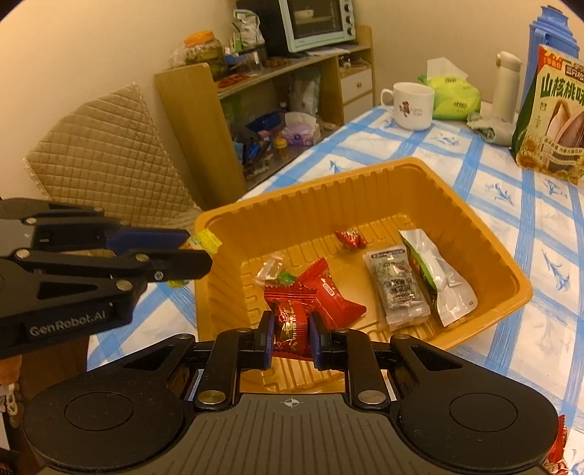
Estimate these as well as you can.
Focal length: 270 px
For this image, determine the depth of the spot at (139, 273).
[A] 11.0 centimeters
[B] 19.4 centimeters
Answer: A
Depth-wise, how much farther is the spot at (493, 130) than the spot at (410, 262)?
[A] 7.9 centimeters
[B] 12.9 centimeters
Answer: B
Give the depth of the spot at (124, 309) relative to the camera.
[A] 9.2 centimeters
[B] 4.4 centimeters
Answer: A
